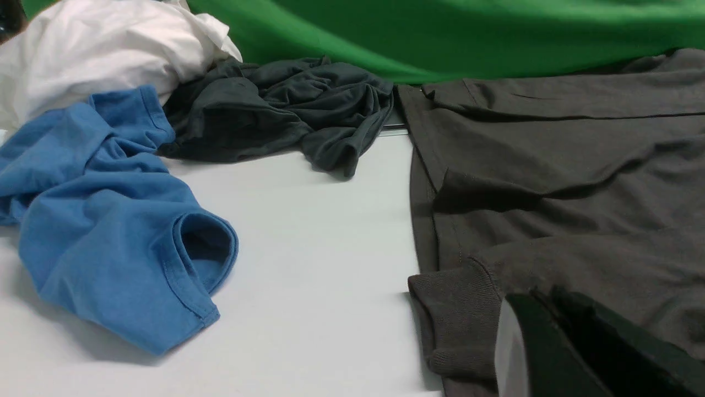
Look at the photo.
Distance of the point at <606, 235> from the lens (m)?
0.37 metres
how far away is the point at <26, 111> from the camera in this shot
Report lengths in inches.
18 inches
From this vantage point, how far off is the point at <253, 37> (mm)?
590 millimetres
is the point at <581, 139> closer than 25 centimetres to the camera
no
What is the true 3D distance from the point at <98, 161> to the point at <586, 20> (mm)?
572 millimetres
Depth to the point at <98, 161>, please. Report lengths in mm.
395 millimetres
